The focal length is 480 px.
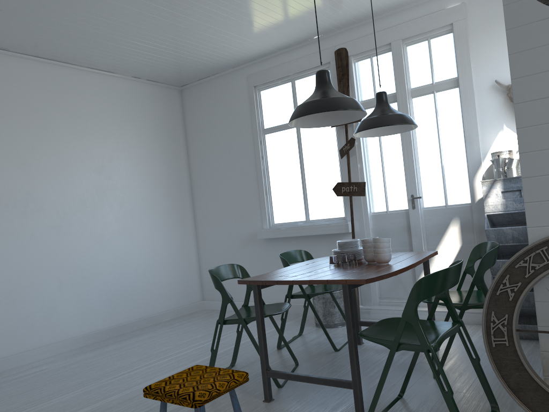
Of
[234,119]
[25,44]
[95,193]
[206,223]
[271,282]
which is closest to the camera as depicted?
[271,282]

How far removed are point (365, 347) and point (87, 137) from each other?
4486 mm

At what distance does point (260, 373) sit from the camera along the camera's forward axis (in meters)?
4.28

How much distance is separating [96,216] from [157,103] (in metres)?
2.13

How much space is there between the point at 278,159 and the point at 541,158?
4363 millimetres

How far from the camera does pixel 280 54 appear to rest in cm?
664

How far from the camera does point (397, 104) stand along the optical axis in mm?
5752

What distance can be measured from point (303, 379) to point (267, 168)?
4030 millimetres

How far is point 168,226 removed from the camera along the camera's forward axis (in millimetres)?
7395

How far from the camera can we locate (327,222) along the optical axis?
20.9ft

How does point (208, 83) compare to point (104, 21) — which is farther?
point (208, 83)

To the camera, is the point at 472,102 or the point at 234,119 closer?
the point at 472,102

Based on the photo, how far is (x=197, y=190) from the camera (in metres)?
7.77

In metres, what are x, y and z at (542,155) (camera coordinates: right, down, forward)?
(1.56, -0.34, 2.77)

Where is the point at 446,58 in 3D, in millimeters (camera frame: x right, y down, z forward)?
(1945, -1764, 5382)

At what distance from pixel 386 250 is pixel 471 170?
2.12 meters

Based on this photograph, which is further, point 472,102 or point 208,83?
point 208,83

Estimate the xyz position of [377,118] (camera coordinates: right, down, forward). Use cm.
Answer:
(101, -93, 463)

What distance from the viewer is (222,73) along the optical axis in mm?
7267

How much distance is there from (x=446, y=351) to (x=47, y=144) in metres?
5.13

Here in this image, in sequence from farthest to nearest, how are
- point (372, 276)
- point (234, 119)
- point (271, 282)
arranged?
point (234, 119), point (271, 282), point (372, 276)

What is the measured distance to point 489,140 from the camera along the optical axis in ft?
16.8

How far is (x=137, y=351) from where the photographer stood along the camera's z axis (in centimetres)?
550
